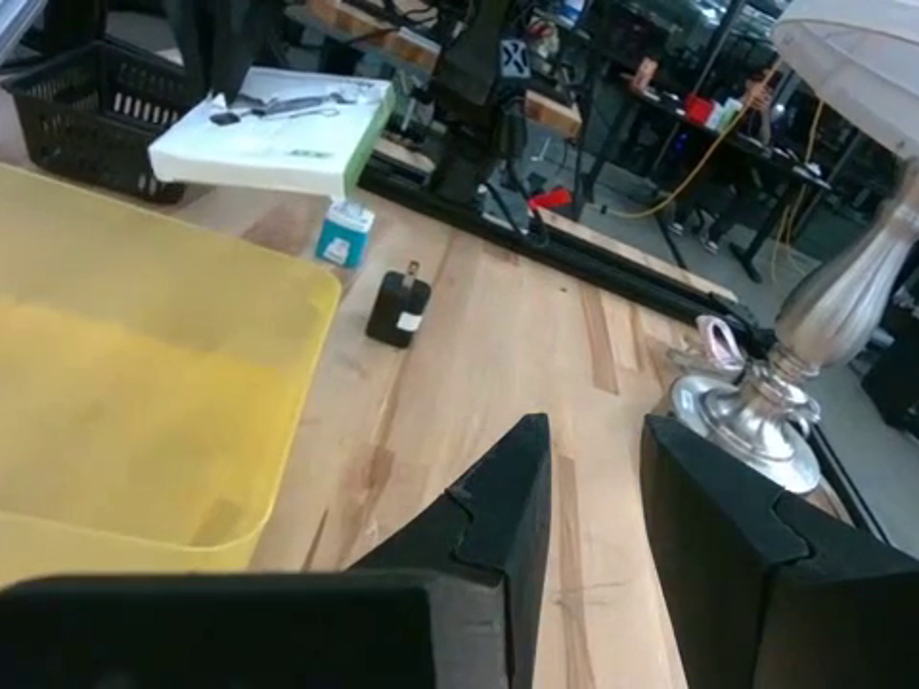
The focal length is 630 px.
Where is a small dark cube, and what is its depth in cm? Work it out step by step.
Position in the image: (395, 305)
Opposite edges: (387, 344), (415, 262)
Size in the image = sqrt((415 - 387)**2 + (344 - 262)**2) = 87 px
Real size ~ 5.7 cm
Distance from the camera = focal length * real size / size in the image = 630 * 5.7 / 87 = 41.3 cm
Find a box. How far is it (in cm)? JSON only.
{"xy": [253, 117], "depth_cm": 29.6}
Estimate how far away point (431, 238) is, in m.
0.589
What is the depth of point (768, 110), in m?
3.679
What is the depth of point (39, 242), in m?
0.297
